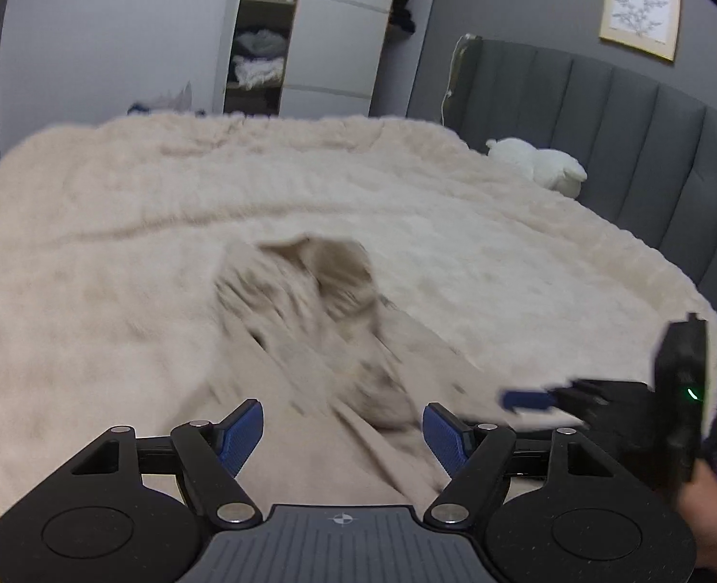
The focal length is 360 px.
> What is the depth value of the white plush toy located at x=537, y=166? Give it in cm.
112.2 cm from the camera.
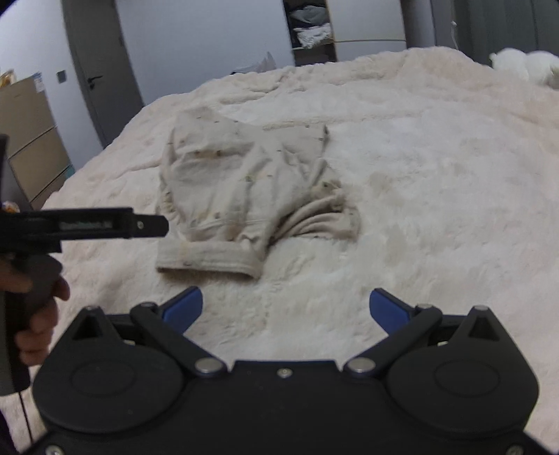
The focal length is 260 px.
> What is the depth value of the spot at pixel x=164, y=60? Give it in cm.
189.0 cm from the camera.
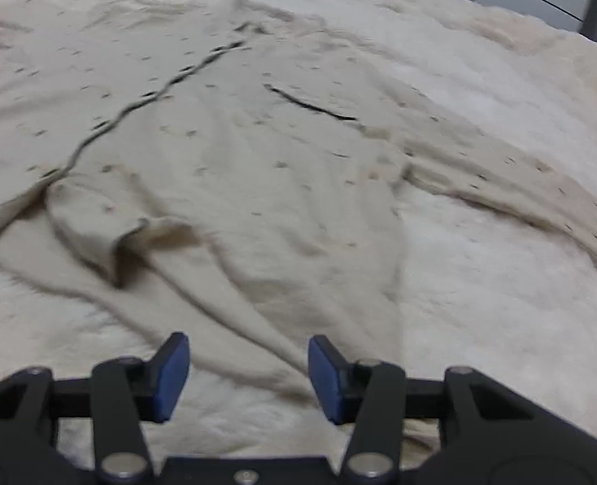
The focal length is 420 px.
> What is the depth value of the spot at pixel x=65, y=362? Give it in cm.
19.3 cm from the camera.
